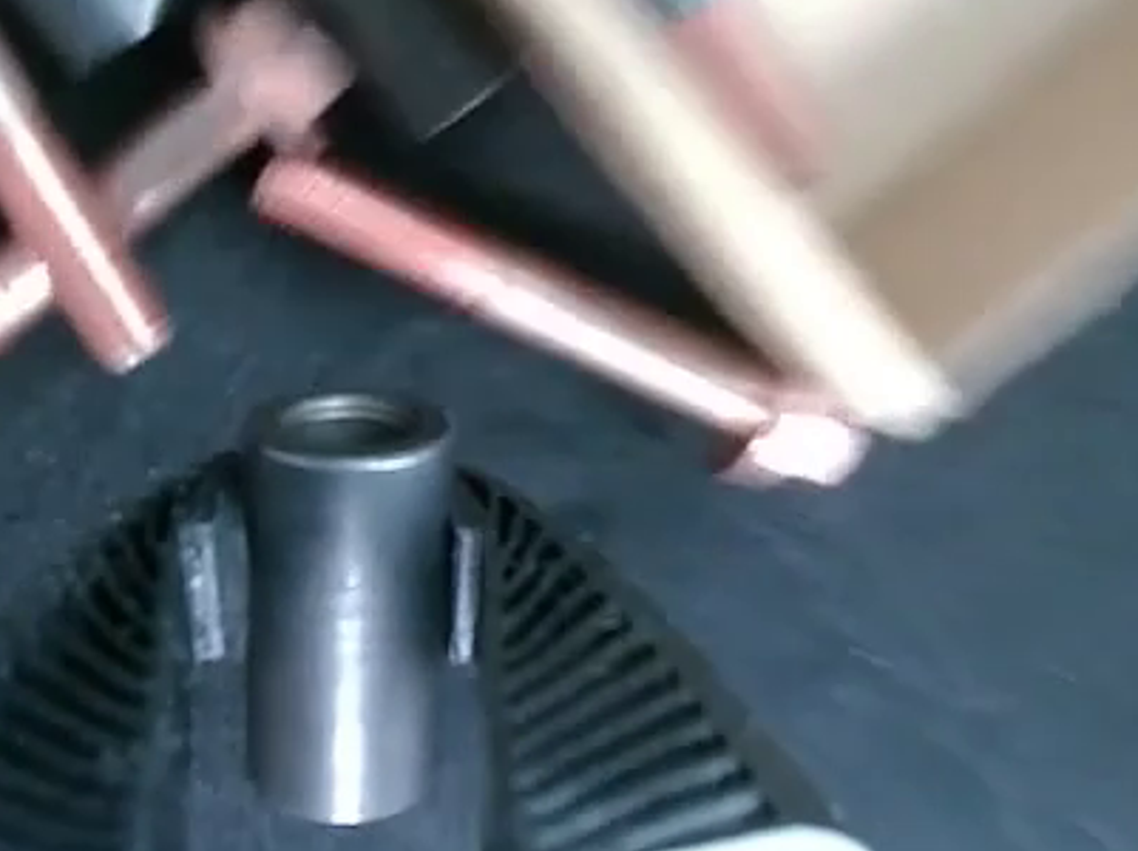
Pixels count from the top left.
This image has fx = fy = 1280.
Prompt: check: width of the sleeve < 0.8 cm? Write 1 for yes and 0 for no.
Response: 0

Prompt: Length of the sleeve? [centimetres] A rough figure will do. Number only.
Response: 4

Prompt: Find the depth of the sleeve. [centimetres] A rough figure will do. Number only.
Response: 12

